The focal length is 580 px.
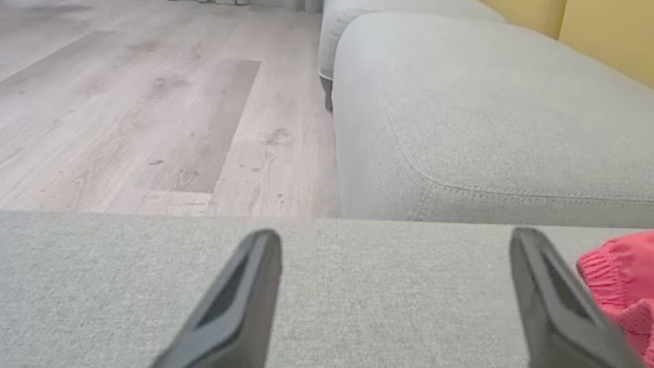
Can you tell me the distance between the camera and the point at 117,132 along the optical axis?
153.0 cm

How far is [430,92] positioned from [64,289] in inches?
23.14

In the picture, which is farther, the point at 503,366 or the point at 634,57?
the point at 634,57

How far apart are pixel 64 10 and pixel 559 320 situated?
3241 millimetres

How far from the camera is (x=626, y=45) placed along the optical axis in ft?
3.97

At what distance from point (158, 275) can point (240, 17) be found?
3.02 m

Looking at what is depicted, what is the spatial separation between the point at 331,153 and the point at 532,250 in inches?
55.91

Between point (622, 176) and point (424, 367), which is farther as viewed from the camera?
point (622, 176)

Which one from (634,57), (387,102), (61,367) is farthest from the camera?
(634,57)

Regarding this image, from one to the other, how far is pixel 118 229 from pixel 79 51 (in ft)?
6.73

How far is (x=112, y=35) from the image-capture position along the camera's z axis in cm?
252.3

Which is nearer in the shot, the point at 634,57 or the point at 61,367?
the point at 61,367

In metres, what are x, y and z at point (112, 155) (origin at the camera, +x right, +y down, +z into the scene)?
(-0.495, -0.066, 1.401)

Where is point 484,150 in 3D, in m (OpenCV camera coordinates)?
(0.173, -0.037, 0.618)

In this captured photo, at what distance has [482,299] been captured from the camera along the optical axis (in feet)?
1.02

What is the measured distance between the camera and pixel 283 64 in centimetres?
234.6

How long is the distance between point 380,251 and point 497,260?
0.08 metres

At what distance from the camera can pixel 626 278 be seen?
0.27 metres

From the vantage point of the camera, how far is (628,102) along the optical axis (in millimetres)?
801

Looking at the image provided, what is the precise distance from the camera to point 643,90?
0.94 meters

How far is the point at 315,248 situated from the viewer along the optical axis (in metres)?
0.36

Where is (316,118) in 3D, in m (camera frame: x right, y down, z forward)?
(-0.028, -0.196, 1.753)

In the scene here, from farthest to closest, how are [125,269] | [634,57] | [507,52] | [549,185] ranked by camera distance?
[634,57]
[507,52]
[549,185]
[125,269]
